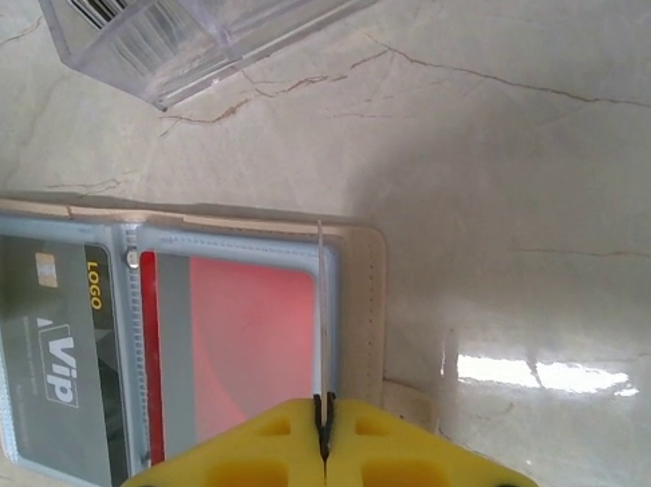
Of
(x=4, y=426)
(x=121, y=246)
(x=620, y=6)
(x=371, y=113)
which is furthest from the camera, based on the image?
(x=4, y=426)

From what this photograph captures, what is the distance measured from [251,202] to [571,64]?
0.08m

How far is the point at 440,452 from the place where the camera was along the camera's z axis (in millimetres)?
71

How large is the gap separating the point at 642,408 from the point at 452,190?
65 mm

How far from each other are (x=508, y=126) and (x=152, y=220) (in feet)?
0.34

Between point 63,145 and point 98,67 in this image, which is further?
point 63,145

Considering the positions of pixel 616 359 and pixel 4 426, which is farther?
pixel 4 426

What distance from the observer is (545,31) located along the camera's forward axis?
0.359ft

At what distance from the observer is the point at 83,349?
169 millimetres

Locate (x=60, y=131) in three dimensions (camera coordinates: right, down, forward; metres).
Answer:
(-0.084, -0.036, 0.165)

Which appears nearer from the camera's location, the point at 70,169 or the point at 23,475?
the point at 70,169

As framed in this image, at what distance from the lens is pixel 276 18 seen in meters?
0.13

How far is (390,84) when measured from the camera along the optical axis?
0.406 feet

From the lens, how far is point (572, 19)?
10.7 centimetres

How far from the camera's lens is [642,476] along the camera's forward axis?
4.85 inches

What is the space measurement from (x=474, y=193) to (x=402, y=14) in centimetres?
4.4

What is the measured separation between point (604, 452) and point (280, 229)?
0.315ft

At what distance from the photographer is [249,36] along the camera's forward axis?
134 millimetres

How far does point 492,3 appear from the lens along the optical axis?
112 millimetres

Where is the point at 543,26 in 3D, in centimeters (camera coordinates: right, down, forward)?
(4.6, -4.6, 10.9)

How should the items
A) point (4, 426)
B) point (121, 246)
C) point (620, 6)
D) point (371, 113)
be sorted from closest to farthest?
1. point (620, 6)
2. point (371, 113)
3. point (121, 246)
4. point (4, 426)

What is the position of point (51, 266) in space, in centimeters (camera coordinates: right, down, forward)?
(-8.8, 0.7, 16.7)

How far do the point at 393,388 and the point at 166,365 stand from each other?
0.07m
